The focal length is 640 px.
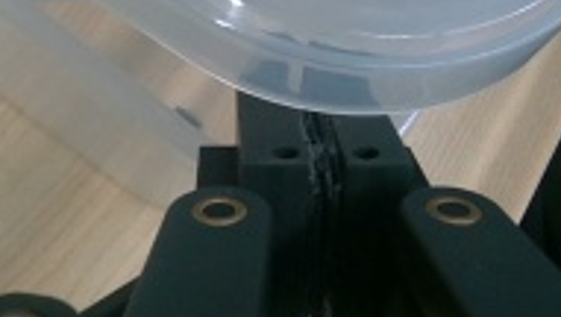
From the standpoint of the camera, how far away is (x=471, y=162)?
0.849 ft

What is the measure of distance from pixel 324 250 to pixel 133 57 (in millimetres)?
149

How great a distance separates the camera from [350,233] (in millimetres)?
87

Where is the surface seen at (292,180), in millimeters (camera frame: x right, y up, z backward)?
(1, -3, -87)

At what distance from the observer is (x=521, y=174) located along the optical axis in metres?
0.27

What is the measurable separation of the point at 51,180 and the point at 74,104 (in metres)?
0.03

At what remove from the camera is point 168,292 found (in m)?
0.07

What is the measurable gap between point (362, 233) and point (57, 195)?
0.14 meters

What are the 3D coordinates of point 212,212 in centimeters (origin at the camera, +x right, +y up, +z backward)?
(-0.9, -0.7, -8.1)

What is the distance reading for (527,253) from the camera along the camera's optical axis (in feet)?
0.23

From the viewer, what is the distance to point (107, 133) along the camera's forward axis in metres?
0.20

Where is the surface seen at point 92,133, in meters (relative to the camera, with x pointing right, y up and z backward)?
(-0.060, 0.008, -0.200)

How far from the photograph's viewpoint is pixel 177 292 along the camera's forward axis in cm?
6.5

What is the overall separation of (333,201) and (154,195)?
13.2 centimetres

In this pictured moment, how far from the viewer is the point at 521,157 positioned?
0.27m

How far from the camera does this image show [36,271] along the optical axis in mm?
199
